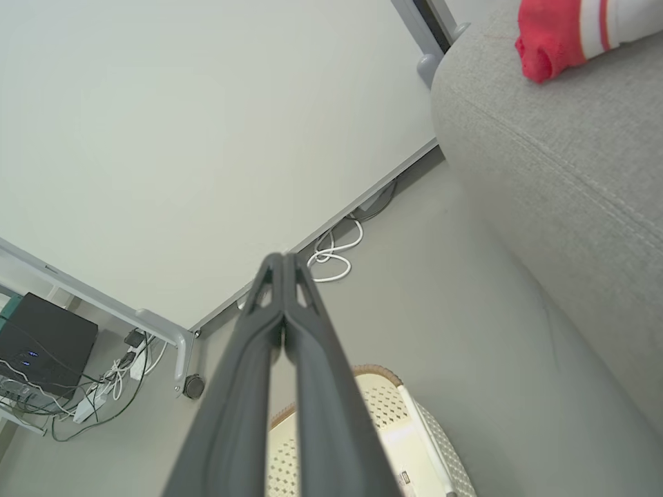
What distance is the spot at pixel <530, 467> from the camera at, in millimeters?
425mm.

Need to know if the spot at pixel <579, 395> is further from the camera than the spot at pixel <322, 61>. True or false?
False.

camera to the spot at pixel <387, 95> distance pls
Use millimeters.
692mm.

depth of the spot at pixel <45, 368>
Use millimeters.
1488mm.

Compute the depth of the spot at pixel <206, 23> in camera coordinates. Use millimeters.
547mm.

